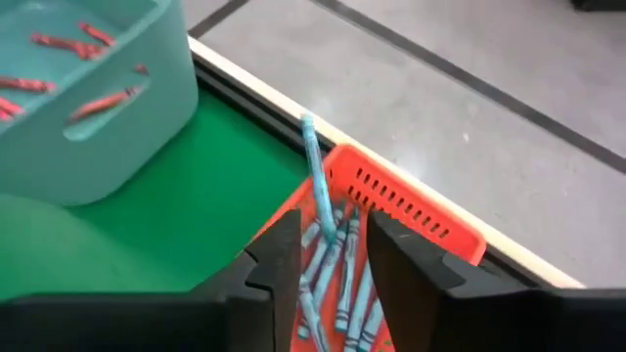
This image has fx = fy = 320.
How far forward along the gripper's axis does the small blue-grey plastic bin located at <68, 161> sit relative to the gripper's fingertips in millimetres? 88
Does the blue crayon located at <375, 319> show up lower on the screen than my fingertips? yes
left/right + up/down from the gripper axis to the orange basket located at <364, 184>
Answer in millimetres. right by 29, down by 33
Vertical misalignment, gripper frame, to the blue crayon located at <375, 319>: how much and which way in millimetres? down by 111
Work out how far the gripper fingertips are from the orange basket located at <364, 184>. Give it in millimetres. 129
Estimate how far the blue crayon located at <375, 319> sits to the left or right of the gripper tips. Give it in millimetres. right by 34
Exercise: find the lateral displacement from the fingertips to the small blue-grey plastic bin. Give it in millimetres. left by 158
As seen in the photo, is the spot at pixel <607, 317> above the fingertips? no
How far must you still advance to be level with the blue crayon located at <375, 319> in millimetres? 71
